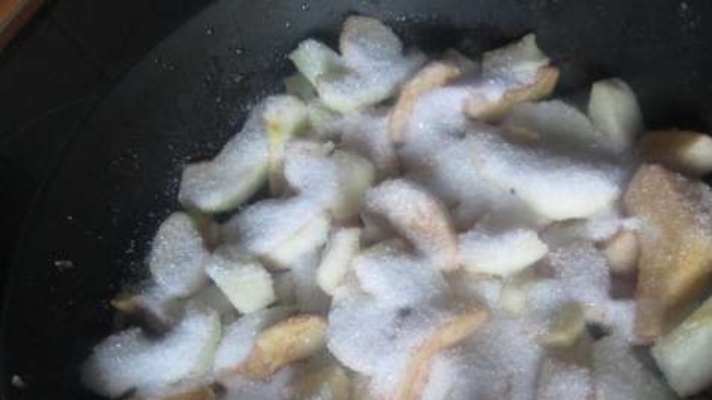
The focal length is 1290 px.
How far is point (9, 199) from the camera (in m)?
0.49
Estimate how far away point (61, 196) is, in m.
0.45
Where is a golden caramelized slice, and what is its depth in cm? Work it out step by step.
Position in the image: (667, 247)
Edges: (666, 169), (669, 327)
Apparent size = sqrt((669 - 666)**2 + (327 - 169)**2) = 158 px
True size ~ 5.2 cm
Distance = focal length * true size / apparent size = 1290 * 5.2 / 158 = 42.5 cm
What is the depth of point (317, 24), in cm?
50.9
